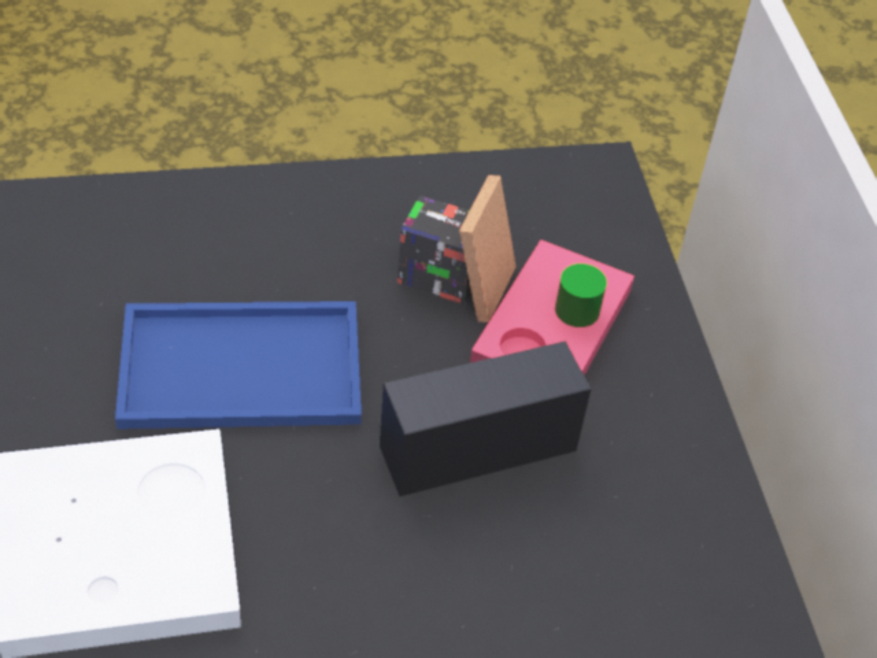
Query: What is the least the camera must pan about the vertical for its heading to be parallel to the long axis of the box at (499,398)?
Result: 66°.
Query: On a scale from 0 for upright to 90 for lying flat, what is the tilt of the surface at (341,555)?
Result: 90°.
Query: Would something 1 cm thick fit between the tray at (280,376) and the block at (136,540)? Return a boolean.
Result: True
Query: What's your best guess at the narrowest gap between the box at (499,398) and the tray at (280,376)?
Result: 3 cm.
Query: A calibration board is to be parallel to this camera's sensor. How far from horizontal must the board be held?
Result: 41°.
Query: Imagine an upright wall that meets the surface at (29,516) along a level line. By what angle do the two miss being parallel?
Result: 90°.
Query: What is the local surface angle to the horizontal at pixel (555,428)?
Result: 90°.
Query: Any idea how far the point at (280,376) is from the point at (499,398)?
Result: 21 cm.
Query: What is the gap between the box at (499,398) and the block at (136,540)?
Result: 13 cm.
